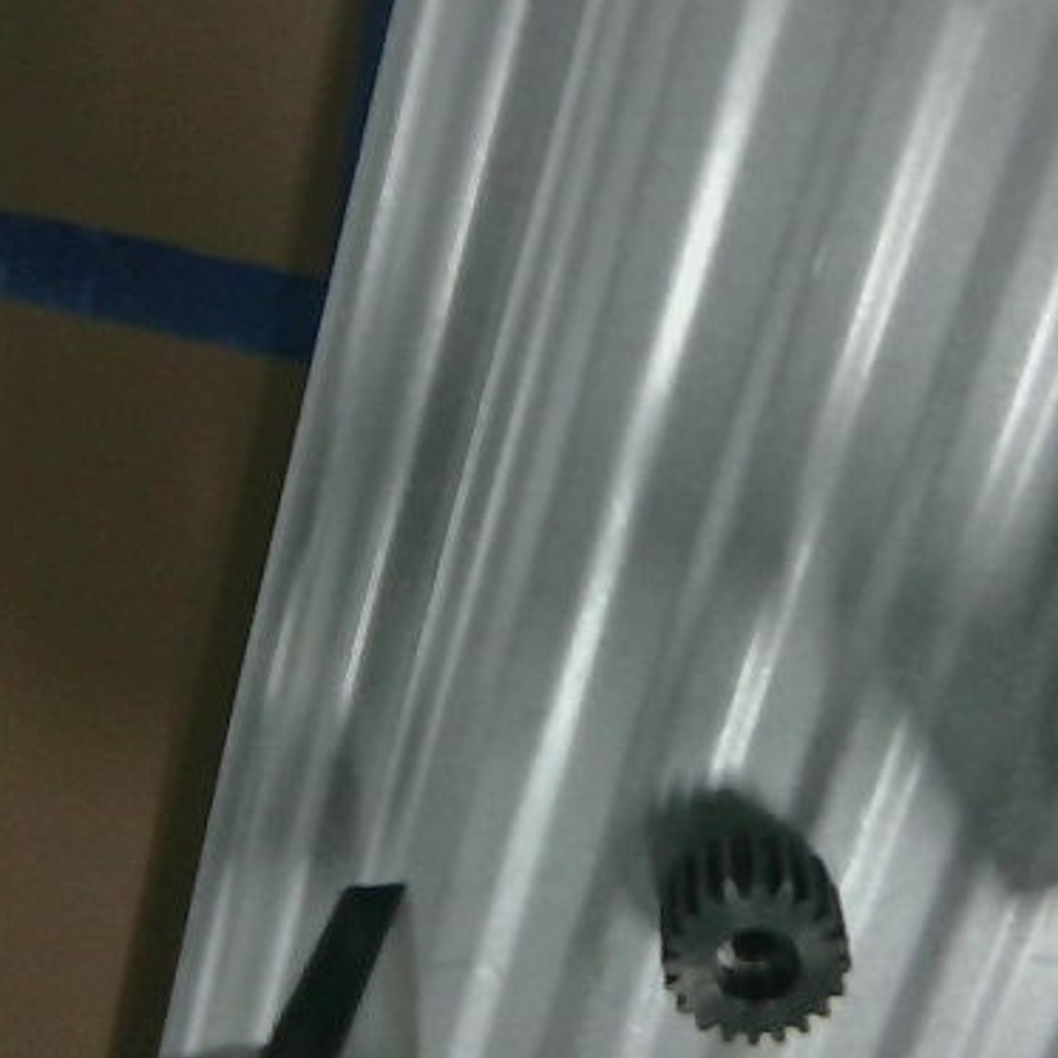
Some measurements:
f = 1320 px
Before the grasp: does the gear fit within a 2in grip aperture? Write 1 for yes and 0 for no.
1

